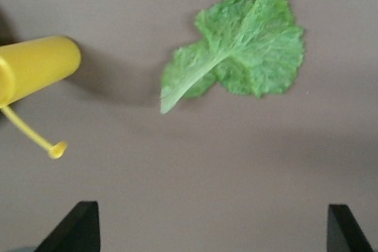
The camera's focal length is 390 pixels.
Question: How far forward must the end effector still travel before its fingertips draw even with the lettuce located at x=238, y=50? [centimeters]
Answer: Approximately 25.9 centimeters.

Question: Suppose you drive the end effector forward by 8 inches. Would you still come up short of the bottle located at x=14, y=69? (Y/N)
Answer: N.

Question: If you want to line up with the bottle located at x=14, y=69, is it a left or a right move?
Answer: Left.

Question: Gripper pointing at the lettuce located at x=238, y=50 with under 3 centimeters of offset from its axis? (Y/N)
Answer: N.

